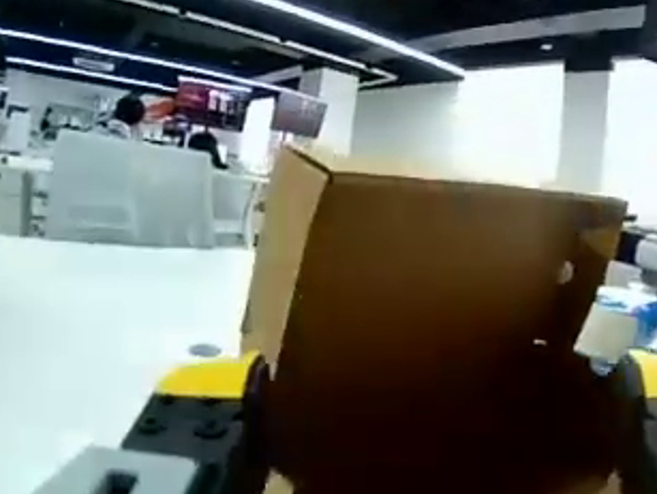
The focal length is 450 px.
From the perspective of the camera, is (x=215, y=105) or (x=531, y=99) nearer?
(x=215, y=105)

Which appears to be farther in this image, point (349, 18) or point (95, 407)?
point (349, 18)

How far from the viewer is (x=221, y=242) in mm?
2984

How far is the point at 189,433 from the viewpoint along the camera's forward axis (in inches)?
3.11

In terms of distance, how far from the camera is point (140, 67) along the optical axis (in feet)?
17.887

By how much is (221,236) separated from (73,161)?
1.996m

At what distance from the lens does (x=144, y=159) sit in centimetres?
109.1

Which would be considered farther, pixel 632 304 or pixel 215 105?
pixel 215 105

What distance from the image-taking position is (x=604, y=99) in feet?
13.127

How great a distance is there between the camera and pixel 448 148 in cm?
541.6

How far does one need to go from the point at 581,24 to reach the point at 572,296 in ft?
14.449

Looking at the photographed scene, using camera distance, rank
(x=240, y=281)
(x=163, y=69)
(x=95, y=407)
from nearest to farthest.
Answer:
(x=95, y=407)
(x=240, y=281)
(x=163, y=69)

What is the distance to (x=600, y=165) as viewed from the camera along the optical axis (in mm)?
4081

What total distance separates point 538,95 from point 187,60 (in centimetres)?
461.9

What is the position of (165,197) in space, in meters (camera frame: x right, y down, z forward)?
(-0.430, -0.111, 1.123)

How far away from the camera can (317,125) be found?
397.6cm

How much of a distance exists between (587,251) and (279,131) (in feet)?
11.812

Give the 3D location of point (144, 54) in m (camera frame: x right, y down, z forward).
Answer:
(-2.629, -2.411, 5.358)

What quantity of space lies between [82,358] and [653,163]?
487.5cm

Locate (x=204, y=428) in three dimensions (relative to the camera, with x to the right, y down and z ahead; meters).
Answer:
(-0.025, 0.035, 0.080)

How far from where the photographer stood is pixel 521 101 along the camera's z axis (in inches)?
185.62

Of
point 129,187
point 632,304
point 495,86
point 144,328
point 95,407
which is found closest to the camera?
point 95,407

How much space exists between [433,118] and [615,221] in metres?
5.642
